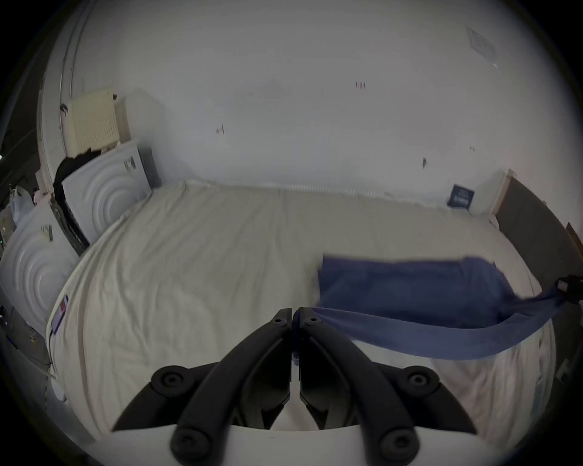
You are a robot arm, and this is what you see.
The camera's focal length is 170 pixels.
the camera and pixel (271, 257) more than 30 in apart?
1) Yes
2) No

2

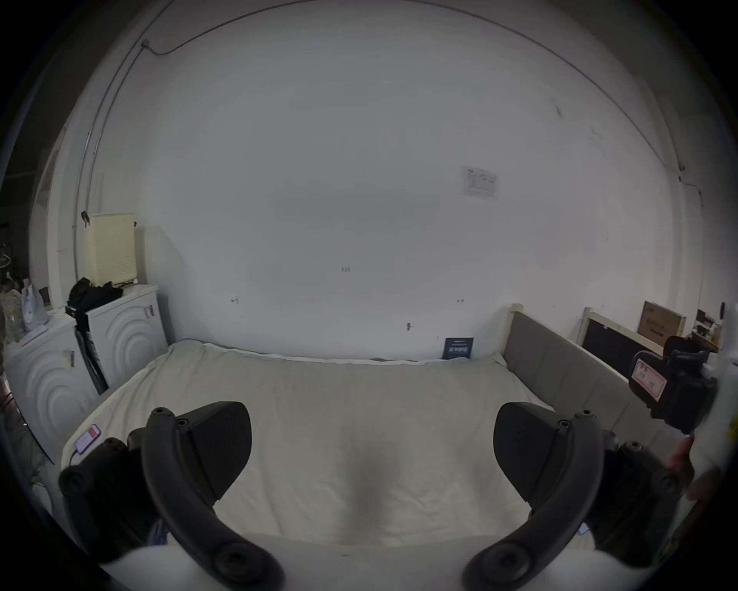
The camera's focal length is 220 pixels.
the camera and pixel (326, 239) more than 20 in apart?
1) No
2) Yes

2

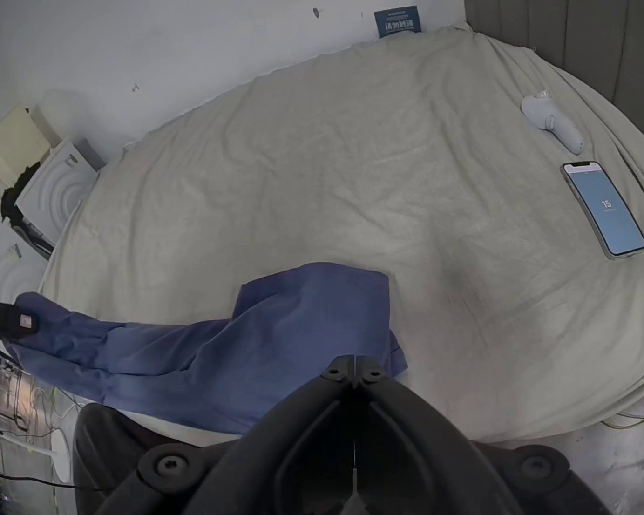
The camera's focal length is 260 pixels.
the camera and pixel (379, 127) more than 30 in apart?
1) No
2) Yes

1

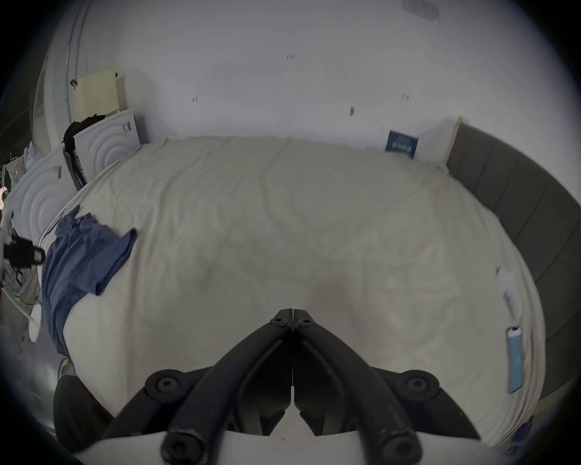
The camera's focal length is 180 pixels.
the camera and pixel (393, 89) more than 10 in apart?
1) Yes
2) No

1

